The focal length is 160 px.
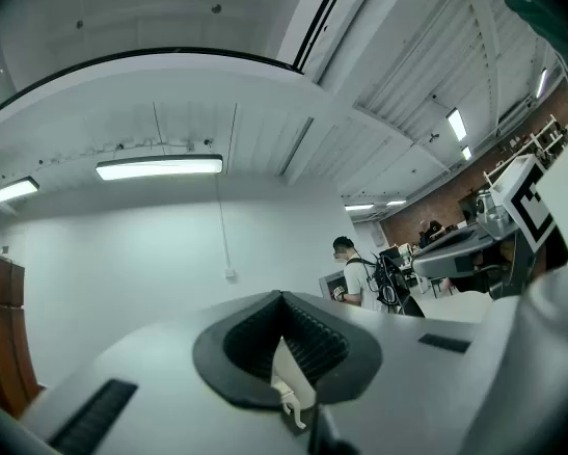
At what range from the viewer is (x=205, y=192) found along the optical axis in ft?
5.581

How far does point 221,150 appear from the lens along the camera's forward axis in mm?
1509

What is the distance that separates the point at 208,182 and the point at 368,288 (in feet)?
6.834

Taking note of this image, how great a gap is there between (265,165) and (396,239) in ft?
19.034

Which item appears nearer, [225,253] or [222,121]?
[222,121]

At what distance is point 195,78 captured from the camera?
25.55 inches

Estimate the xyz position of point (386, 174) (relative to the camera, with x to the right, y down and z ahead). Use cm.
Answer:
(221.8, -111.4, 291.9)

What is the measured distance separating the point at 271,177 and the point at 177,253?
5.075 ft

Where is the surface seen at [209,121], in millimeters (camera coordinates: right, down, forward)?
(-674, -961, 1144)

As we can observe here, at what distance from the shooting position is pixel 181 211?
1.524 m

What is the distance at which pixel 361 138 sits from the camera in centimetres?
184.8

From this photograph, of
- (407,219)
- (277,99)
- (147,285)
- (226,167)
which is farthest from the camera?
(407,219)

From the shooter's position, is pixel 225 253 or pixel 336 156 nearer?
pixel 225 253

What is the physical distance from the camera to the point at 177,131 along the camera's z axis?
1.111 meters

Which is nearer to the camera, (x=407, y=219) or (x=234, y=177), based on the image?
(x=234, y=177)

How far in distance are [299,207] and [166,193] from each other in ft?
5.553

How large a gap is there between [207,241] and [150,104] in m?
1.379

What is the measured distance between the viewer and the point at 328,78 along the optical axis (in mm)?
1010

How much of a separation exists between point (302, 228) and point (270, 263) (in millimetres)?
639

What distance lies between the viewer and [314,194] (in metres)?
2.326

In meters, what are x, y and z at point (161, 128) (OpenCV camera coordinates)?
(-1.104, -0.883, 1.017)

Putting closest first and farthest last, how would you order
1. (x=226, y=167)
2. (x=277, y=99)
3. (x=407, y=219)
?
(x=277, y=99) < (x=226, y=167) < (x=407, y=219)

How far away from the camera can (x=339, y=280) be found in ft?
6.031
